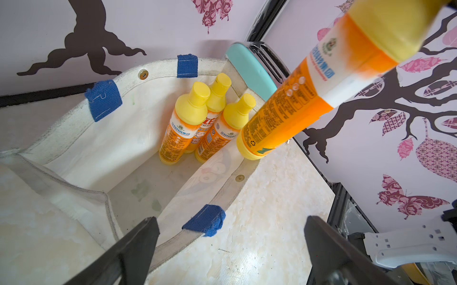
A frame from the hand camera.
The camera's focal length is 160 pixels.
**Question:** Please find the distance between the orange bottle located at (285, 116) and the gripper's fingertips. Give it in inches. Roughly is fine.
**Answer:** 5

